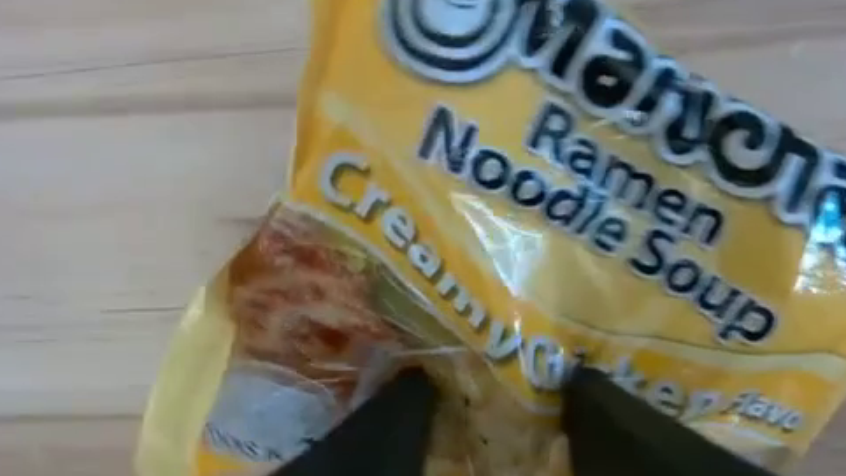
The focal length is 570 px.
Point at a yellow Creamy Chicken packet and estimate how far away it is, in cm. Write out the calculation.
Position in the image: (580, 241)
Opposite edges: (278, 201), (831, 415)
Span in the image = √((831 − 278)² + (415 − 201)²) = 593 px
Physical span ≈ 9.8 cm
Depth = focal length × physical span / span in the image = 570 × 9.8 / 593 = 9.4 cm
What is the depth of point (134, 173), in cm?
12.1
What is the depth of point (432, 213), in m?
0.085
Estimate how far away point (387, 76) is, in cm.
8.1
